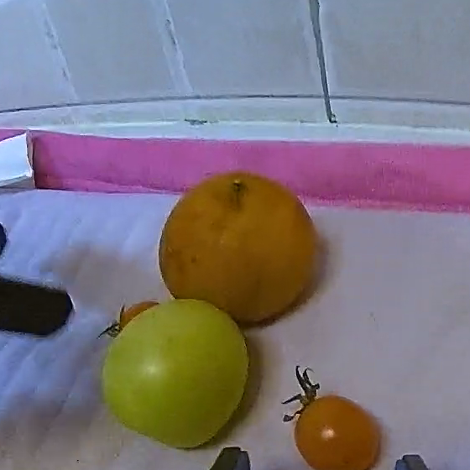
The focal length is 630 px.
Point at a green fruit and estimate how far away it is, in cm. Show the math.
Pixel: (174, 371)
Edge pixels: (144, 435), (209, 304)
Size in the image = sqrt((209 - 144)^2 + (435 - 304)^2) = 146 px
Actual size: about 4.6 cm
Distance from the camera = focal length * actual size / size in the image = 630 * 4.6 / 146 = 19.8 cm
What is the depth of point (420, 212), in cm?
26.1
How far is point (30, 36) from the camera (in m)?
0.298
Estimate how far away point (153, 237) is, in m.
0.277
